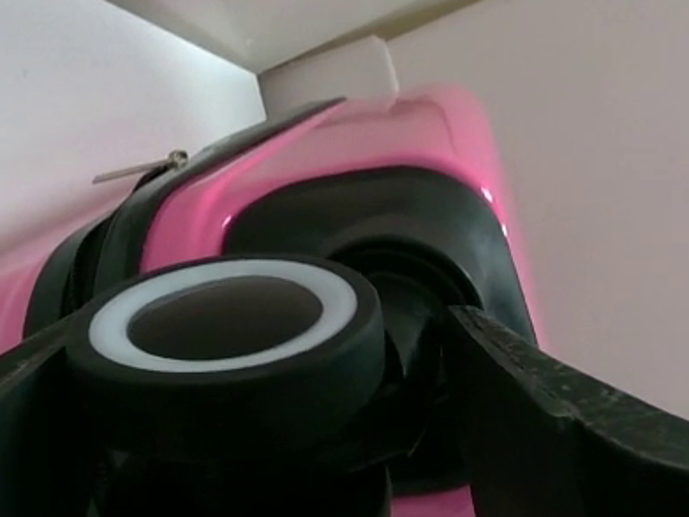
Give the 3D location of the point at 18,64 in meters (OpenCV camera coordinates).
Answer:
(-0.177, -0.105, 0.361)

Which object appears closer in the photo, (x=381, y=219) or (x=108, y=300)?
(x=108, y=300)

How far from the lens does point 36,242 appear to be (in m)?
0.342

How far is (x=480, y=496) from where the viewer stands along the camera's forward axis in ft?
0.410

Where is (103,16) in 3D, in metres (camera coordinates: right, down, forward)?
(-0.168, -0.168, 0.464)

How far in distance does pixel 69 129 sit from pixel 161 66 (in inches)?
6.40

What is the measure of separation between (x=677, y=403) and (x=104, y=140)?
1.978 ft

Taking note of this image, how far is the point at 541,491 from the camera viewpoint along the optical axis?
9.3cm

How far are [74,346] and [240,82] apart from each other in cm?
63.7

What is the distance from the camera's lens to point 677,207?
0.697m

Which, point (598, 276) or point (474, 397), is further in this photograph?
point (598, 276)

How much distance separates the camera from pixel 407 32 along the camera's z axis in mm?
762

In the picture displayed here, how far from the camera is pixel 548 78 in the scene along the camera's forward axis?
0.721 m

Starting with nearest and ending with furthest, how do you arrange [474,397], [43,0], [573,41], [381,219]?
[474,397]
[381,219]
[43,0]
[573,41]

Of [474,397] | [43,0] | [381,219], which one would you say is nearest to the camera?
[474,397]

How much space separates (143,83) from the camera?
0.499 meters

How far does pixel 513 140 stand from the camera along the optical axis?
735 mm

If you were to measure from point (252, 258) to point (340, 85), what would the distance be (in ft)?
2.208

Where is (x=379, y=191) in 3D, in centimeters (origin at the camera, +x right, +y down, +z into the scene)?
(0.8, -1.6, 16.9)

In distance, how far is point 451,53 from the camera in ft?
2.447

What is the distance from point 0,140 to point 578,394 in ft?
1.067

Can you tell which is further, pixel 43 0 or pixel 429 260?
pixel 43 0

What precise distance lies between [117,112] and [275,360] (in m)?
0.399
